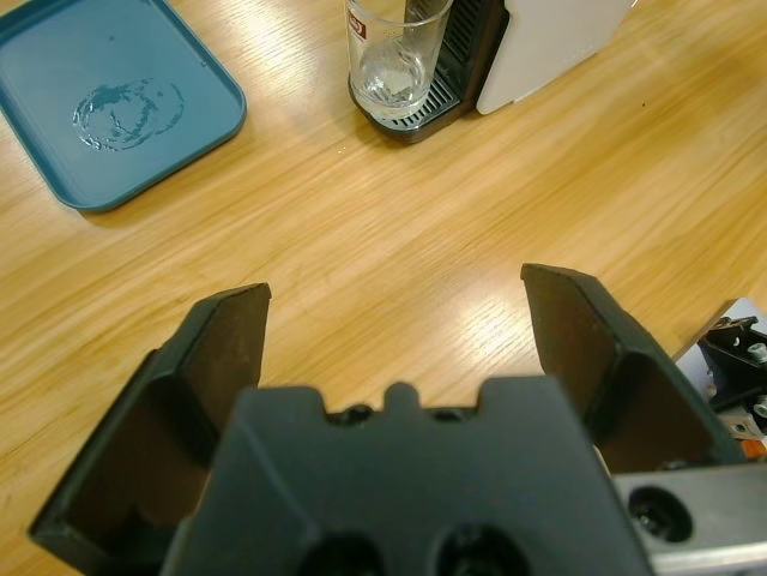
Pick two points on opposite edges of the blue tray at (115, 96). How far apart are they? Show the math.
Physical size ≈ 17.1 cm
Opposite edges: (18, 135), (191, 31)
Apparent size = √((191 - 18)² + (135 - 31)²) = 202 px
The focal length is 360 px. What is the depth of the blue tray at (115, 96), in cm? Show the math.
Depth = focal length × physical size / apparent size = 360 × 17.1 / 202 = 30.5 cm
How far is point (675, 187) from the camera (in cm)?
34.1
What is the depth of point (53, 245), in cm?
27.2
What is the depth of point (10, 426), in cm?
24.2
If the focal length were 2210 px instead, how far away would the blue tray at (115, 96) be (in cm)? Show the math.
Depth = focal length × physical size / apparent size = 2210 × 17.1 / 202 = 187.1 cm
